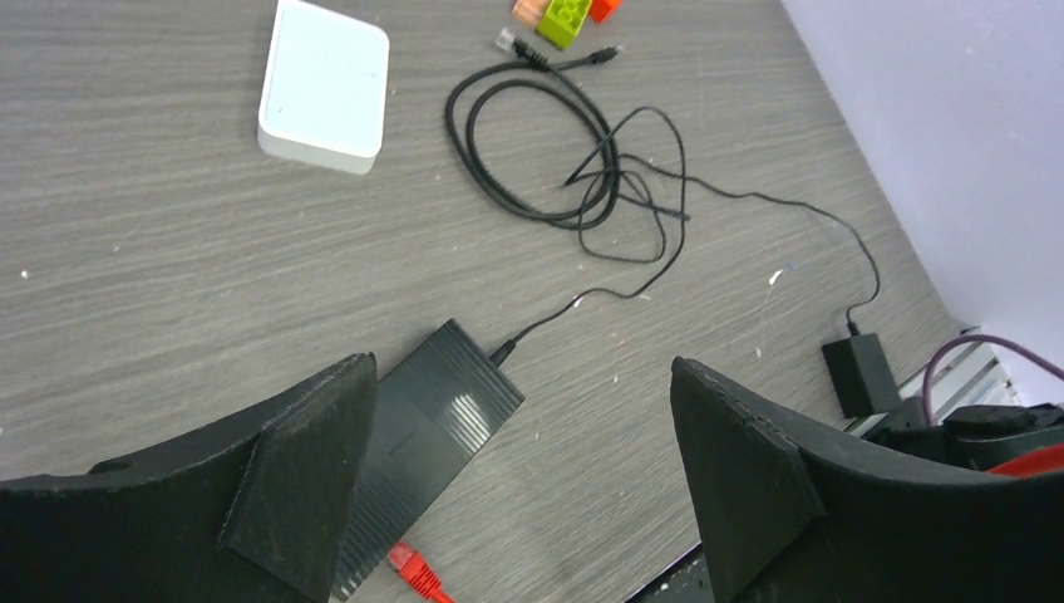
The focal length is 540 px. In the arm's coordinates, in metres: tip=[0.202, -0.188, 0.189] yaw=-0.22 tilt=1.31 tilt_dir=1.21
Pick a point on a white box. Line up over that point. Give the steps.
White box: at (326, 63)
Going straight down, the gripper lands at: (387, 445)
Error right in the picture ≈ -0.062 m
Error up in the picture ≈ 0.228 m
Picture right, in the arm's axes = (cos(yaw), sin(yaw)) = (cos(-0.22), sin(-0.22)) = (0.976, -0.218)
Picture up, in the arm's axes = (-sin(yaw), cos(yaw)) = (0.218, 0.976)
Move = error right × picture right + error up × picture up = -0.062 × (0.976, -0.218) + 0.228 × (0.218, 0.976) = (-0.011, 0.236) m
New position = tip + move = (0.202, -0.188) + (-0.011, 0.236) = (0.191, 0.048) m
Distance to move = √((-0.011)² + 0.236²) = 0.236 m
Lined up before moving (within 0.02 m)? 0.236 ≥ 0.02, so no
